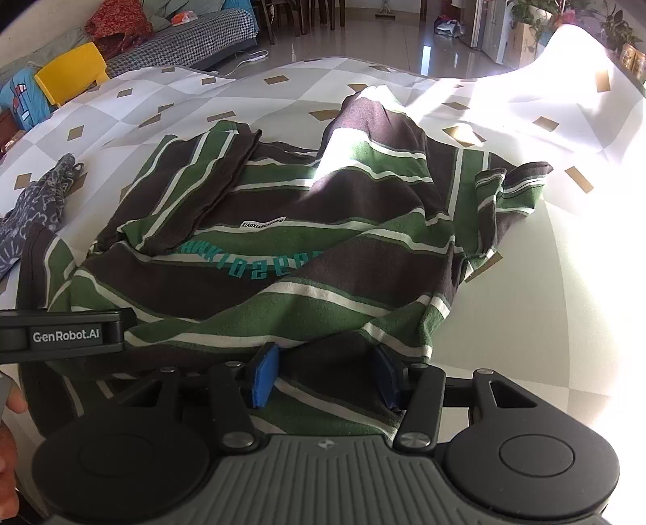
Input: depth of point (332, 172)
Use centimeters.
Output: I'd estimate 23.0 centimeters.
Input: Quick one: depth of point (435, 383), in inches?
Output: It's 3.2 inches away.
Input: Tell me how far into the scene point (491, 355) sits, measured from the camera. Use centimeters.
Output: About 16.1 centimeters from the camera.
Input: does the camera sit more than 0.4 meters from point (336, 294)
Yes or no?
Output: no
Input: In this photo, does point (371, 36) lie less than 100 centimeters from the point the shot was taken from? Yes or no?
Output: no
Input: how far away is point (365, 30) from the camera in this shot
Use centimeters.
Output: I'd estimate 218.0 centimeters.
